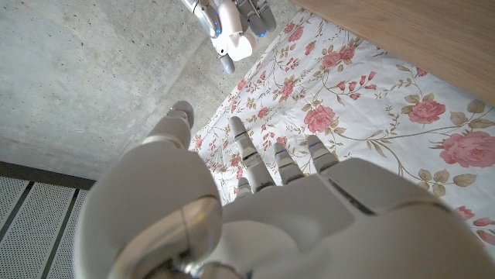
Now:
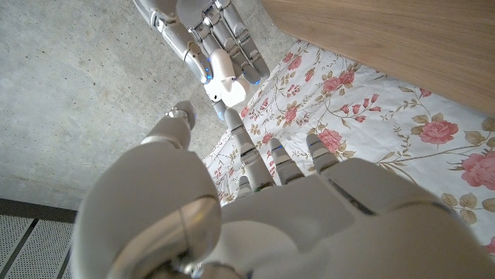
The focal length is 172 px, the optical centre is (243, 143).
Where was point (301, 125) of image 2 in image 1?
[297, 100]
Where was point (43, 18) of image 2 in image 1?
out of view
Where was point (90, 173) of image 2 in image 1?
[84, 139]
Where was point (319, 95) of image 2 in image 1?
[318, 70]
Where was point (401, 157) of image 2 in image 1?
[388, 135]
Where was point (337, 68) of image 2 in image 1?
[338, 42]
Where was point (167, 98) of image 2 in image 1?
[161, 65]
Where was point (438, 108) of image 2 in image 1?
[430, 88]
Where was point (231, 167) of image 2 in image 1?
[226, 140]
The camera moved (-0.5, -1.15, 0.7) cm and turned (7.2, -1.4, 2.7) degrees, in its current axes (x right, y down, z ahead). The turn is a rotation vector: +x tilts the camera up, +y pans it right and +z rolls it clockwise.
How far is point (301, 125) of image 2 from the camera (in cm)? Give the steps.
In image 1: (297, 100)
Lens distortion: small
Without the rotation = (297, 100) rotated by (-7.2, 1.4, -2.7) degrees = (299, 120)
Disparity in y = 120 − 125 = -5 px, too small to triangulate
Estimated depth ≈ 58.3 cm
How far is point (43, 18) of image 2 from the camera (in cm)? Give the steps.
In image 1: out of view, so can't triangulate
Estimated depth ≈ 60.3 cm
